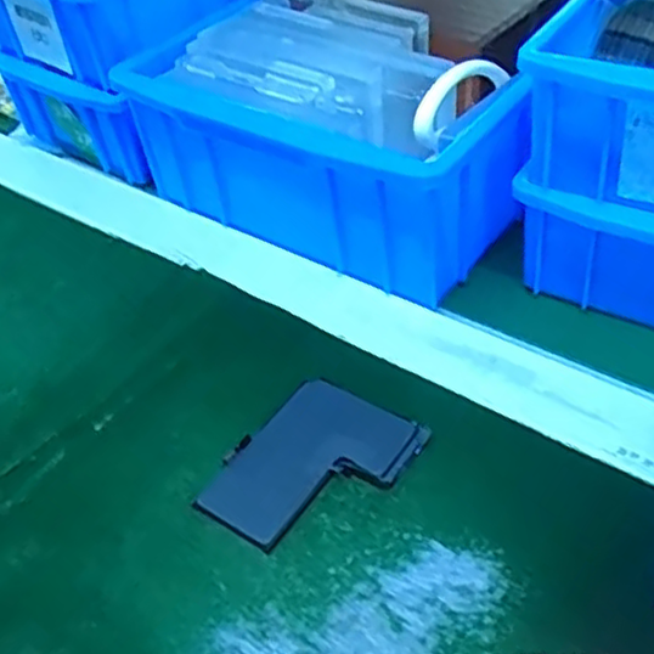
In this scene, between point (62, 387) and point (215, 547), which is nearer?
point (215, 547)

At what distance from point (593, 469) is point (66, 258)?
29.4cm

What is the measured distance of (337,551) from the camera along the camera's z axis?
298 mm

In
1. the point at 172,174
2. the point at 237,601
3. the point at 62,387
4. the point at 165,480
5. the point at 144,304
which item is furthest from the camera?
the point at 172,174

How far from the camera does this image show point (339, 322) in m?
0.384

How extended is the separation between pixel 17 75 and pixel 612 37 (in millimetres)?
352

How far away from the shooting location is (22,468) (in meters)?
0.338

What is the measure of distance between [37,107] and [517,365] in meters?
0.353

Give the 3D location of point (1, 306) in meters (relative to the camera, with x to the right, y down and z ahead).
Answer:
(-0.168, -0.010, 0.420)

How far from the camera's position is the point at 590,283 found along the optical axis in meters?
0.363

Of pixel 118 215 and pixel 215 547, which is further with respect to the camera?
pixel 118 215

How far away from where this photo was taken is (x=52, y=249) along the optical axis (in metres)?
0.452

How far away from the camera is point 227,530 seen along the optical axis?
1.004 feet

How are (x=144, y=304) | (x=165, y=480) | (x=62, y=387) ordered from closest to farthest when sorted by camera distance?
(x=165, y=480) → (x=62, y=387) → (x=144, y=304)

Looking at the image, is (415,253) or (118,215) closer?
(415,253)

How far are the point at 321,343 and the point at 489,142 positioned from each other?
0.116m

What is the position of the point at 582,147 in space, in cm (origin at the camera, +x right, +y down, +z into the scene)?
(10.1, -7.1, 31.9)

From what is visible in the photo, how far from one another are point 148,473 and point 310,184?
0.149 meters

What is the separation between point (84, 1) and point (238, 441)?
9.84 inches

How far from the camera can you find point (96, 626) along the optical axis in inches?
11.20

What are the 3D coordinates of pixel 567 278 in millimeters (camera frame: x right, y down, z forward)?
(109, -22, 369)

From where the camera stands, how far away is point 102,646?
0.279 meters

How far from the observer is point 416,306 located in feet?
1.260
